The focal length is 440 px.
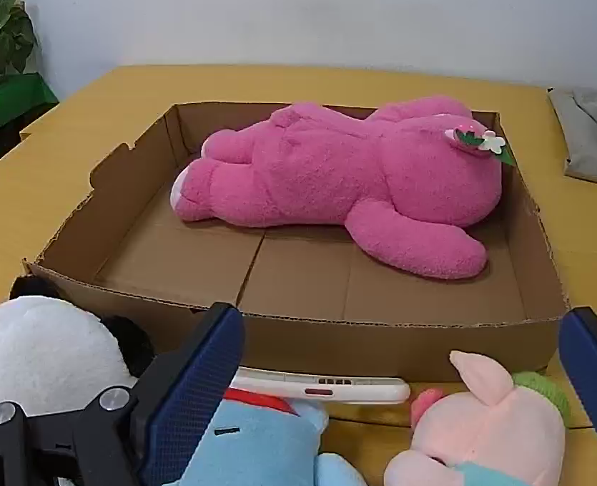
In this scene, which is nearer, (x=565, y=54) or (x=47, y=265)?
(x=47, y=265)

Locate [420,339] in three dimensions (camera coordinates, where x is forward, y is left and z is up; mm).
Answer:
(281, -79, -66)

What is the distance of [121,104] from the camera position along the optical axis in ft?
2.703

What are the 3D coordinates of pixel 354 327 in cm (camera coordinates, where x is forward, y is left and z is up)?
(28.0, -3.5, -5.5)

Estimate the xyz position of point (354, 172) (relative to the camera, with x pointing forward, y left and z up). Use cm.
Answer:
(41.2, -5.3, 6.7)

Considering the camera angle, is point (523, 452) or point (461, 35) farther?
point (461, 35)

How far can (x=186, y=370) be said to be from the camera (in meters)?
0.091

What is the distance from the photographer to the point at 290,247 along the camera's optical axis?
0.452 meters

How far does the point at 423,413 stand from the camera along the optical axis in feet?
0.784

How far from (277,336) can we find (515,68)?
817 millimetres

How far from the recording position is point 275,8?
33.91 inches

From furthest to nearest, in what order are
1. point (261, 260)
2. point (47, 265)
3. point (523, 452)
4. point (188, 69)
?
point (188, 69) → point (261, 260) → point (47, 265) → point (523, 452)

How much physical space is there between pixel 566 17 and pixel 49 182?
3.335 feet

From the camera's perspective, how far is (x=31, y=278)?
33.2 centimetres

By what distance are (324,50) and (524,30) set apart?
0.440m

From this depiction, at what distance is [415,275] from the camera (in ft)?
1.332

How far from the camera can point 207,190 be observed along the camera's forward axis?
46.5 centimetres

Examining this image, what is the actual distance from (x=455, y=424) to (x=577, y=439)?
137 millimetres

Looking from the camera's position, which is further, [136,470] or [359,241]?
[359,241]

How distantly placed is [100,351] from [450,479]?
0.720 ft

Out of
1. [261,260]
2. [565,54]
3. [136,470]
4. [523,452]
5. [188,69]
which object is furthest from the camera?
[188,69]

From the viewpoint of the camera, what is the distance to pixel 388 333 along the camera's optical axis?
0.918ft

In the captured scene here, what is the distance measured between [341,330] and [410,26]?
757mm
